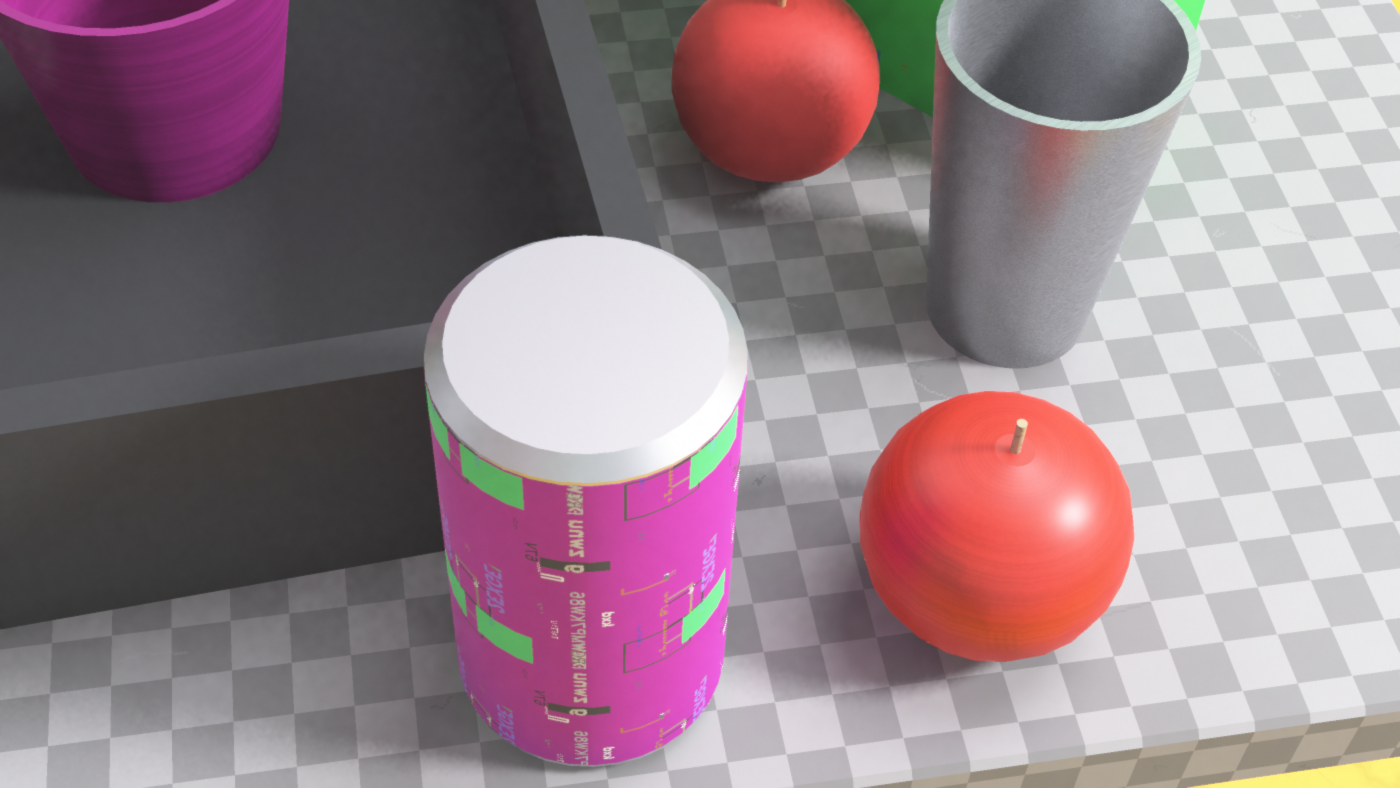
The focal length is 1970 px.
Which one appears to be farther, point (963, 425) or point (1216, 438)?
point (1216, 438)

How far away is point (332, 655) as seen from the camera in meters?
0.491

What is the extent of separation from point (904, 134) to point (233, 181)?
0.206m

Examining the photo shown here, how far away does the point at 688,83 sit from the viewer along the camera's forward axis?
57.2 cm

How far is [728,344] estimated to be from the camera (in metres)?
0.399

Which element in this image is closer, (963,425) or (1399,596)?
(963,425)

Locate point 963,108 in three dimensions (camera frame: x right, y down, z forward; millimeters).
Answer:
(65, -71, 487)

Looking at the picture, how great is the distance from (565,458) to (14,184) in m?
0.282

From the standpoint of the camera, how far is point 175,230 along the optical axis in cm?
57.6

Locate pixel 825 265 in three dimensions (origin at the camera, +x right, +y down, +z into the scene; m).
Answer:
(0.037, -0.038, 0.580)

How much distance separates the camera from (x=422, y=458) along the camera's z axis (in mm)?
480

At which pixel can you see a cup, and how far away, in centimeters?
(1041, 177), 48.8 centimeters

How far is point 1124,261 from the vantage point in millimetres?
585

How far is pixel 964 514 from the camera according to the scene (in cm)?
45.5

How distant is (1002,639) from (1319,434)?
0.454 ft

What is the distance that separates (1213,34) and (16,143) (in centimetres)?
38.4

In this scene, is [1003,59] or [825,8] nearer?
[1003,59]

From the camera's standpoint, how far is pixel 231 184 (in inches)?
23.15
